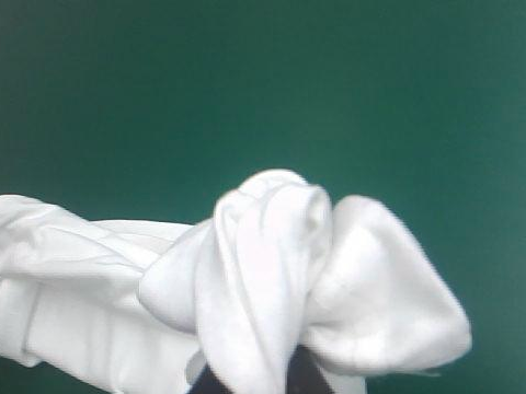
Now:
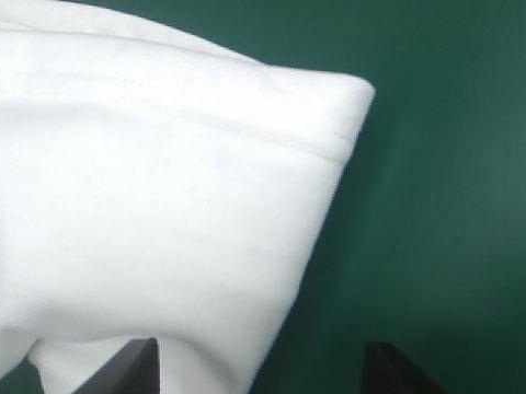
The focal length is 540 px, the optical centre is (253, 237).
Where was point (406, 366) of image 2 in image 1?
on the gripper
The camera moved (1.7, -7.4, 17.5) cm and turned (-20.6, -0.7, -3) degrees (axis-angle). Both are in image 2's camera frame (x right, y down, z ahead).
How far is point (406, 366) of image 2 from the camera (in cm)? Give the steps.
In image 1: it moves with the camera, so can't triangulate
Depth: about 10.5 cm
